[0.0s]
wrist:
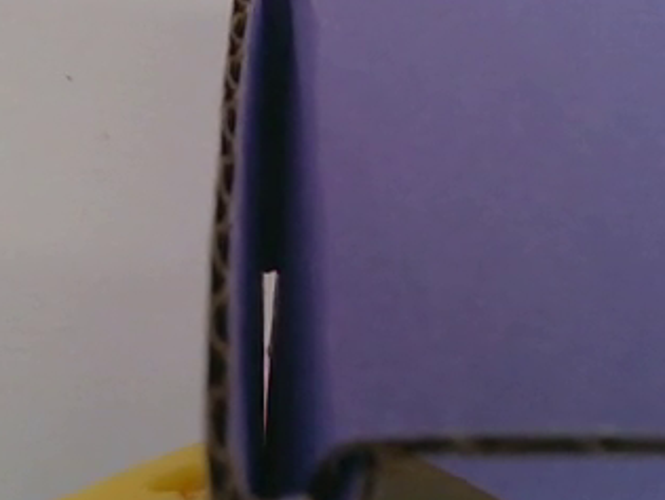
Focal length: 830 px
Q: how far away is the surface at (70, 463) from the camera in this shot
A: about 20.2 centimeters
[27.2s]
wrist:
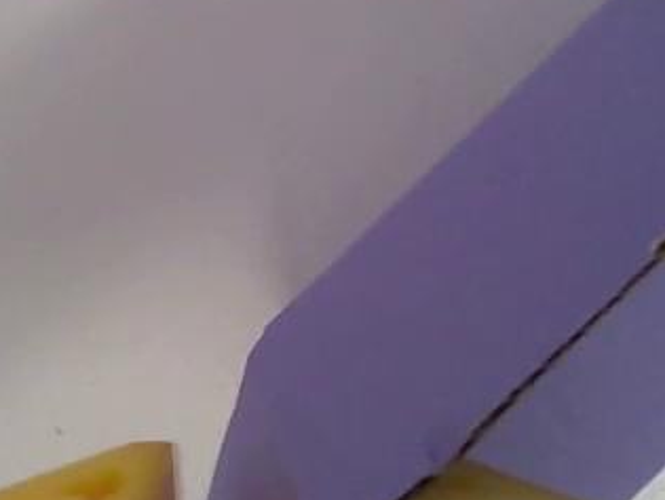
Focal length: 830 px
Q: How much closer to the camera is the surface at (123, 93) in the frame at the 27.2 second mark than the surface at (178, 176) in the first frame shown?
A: 4.0 centimeters
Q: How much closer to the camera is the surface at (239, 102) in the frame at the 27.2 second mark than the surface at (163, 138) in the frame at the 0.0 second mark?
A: 4.5 centimeters
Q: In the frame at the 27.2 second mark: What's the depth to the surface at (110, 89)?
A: about 21.1 centimeters
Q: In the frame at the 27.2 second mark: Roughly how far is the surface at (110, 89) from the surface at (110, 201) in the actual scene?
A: about 3.0 centimeters
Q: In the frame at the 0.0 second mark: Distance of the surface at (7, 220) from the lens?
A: about 22.4 centimeters
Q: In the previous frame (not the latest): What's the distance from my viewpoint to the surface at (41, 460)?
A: about 20.0 centimeters
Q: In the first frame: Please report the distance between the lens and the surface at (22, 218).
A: about 22.6 centimeters
